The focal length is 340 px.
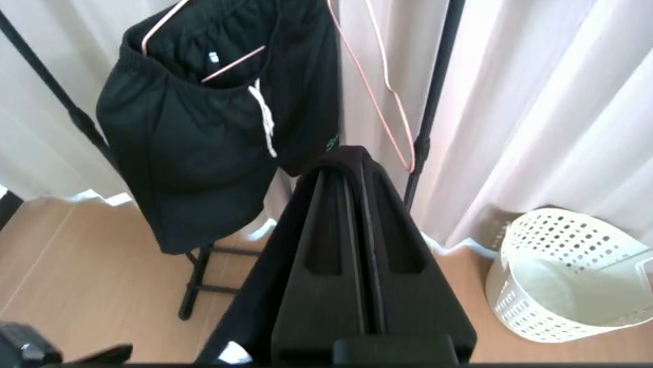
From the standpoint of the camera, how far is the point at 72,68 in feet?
3.043

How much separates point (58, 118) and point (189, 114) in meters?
0.893

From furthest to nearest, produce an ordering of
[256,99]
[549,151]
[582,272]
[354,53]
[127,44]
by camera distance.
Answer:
1. [582,272]
2. [549,151]
3. [354,53]
4. [256,99]
5. [127,44]

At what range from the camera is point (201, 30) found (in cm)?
53.3

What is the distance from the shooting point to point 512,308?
1.098m

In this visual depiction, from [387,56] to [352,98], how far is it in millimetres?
125

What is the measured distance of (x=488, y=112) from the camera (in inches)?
33.63

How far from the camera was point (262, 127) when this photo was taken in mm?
630

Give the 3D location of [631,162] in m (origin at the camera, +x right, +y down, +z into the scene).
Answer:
(0.800, -0.057, 0.895)

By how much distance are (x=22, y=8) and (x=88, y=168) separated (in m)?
0.727

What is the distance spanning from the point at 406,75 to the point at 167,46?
512 millimetres

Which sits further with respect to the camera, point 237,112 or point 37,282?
point 37,282

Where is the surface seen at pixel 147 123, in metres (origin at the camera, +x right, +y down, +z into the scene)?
(-0.273, -0.093, 0.523)

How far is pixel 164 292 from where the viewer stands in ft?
4.477

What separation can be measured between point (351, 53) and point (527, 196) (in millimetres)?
731

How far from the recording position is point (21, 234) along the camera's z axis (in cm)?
154.5

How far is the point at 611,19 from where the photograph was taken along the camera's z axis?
626 mm

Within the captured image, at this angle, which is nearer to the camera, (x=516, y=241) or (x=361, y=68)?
(x=361, y=68)

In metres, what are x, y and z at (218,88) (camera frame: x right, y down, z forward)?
(-0.178, -0.158, 0.565)

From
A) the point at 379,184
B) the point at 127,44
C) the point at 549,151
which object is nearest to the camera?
the point at 379,184

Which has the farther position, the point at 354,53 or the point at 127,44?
the point at 354,53

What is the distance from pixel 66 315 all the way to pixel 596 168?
1.882 meters

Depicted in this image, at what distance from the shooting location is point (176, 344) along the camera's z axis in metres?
1.250
